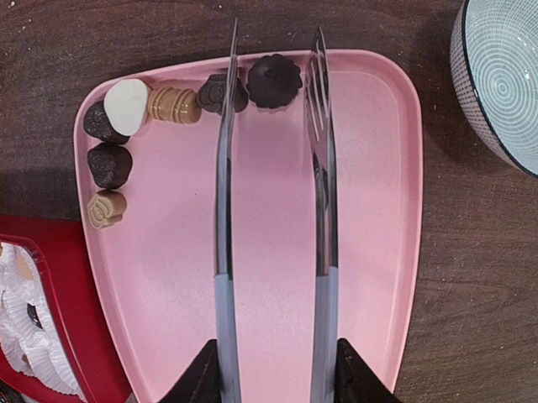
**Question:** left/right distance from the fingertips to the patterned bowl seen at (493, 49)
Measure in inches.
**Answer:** 5.4 in right

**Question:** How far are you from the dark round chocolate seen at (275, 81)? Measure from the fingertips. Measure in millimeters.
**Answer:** 124 mm

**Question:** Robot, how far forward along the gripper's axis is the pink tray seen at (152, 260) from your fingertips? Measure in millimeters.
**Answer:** 87 mm

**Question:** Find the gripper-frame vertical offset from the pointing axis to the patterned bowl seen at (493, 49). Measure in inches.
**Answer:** 4.9 in up

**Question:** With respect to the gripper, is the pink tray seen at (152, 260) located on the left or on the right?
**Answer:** left

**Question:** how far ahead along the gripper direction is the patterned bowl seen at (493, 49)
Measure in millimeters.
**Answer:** 89 mm

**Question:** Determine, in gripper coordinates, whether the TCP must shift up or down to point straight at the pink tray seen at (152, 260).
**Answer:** down

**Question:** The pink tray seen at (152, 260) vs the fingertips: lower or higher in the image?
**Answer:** higher

